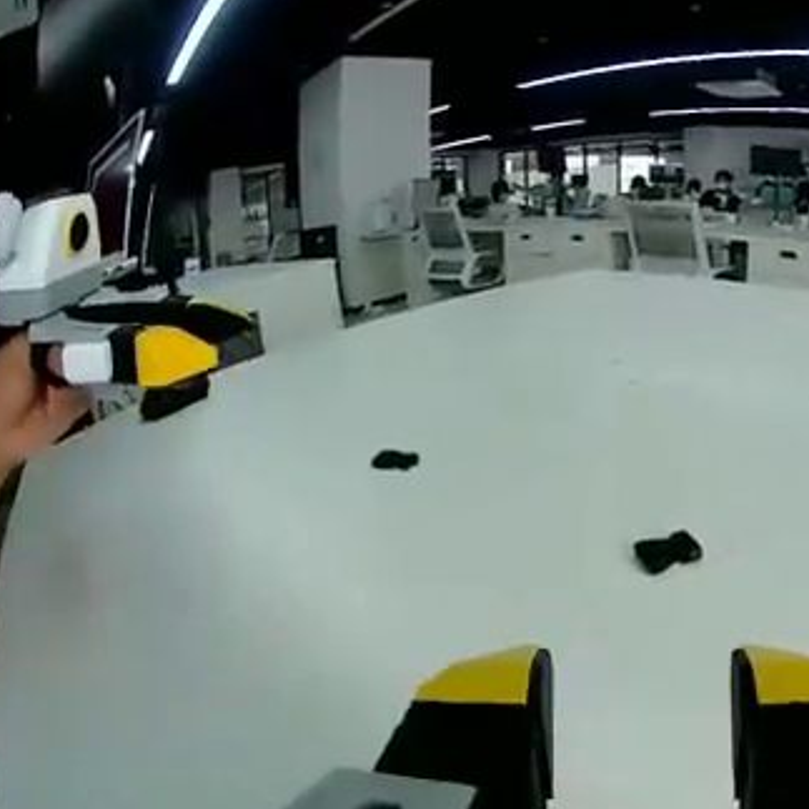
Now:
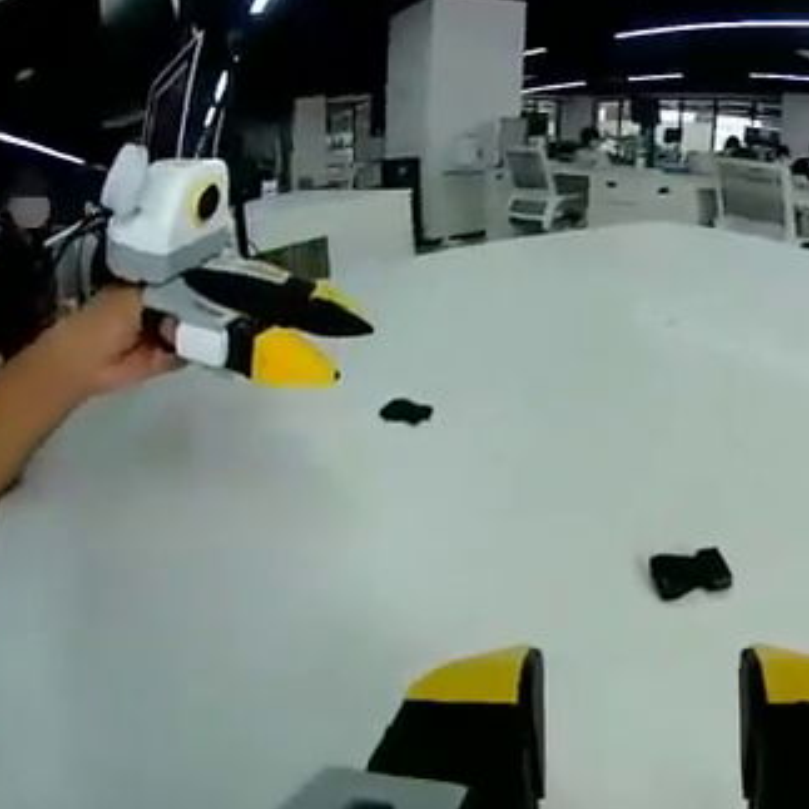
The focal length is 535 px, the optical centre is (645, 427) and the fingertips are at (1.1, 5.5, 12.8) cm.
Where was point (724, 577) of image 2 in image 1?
[695, 550]
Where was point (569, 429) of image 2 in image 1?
[542, 460]
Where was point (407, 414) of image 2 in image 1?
[397, 462]
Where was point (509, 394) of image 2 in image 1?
[482, 437]
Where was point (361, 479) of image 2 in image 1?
[357, 517]
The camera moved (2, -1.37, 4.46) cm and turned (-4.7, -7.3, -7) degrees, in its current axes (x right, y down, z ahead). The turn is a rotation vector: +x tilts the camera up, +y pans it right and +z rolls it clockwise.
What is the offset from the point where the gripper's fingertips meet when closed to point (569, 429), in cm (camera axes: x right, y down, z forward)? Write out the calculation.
Same point in image 1: (542, 460)
Lens distortion: small
Corrected for the turn = (542, 460) rotated by (4.7, 7.3, 7) degrees = (611, 407)
Parallax in x = 611 − 569 = 42 px
Pixels from centre = 611 − 645 = -34 px
Depth = (focal length × move right − pixels from centre × move ahead) / parallax = (535 × 2 − (-34) × 4.46) / 42 = (1070 − (-151.64)) / 42 = 1221.64 / 42 = 29.1 cm
Right of the camera = (x − centre x) × depth / focal length = (569 − 645) × 29.1 / 535 = -4.1 cm
Down from the camera = (y − centre y) × depth / focal length = (429 − 427) × 29.1 / 535 = 0.1 cm
From the fingertips = (right, down, depth) − fingertips = (-4.1, 0.1, 29.1) − (1.1, 5.5, 12.8) = (-5.2, -5.4, 16.3) cm
Would the fingertips close on that exact spot? no
